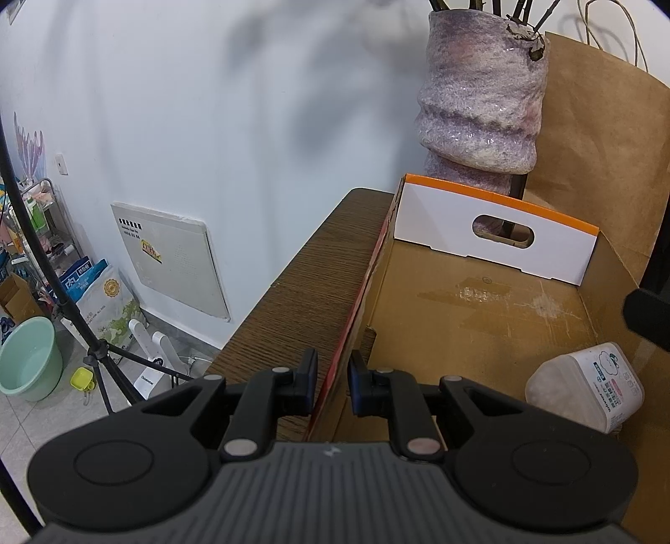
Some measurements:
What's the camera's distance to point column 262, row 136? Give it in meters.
Approximately 0.480 meters
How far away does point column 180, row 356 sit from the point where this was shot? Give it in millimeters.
Approximately 1107 millimeters
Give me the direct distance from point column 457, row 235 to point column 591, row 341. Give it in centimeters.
Approximately 17.8 centimeters
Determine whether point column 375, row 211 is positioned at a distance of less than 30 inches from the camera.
Yep
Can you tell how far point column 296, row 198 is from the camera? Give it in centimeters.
Approximately 53.4 centimeters
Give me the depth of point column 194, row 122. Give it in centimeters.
Approximately 50.8 centimeters
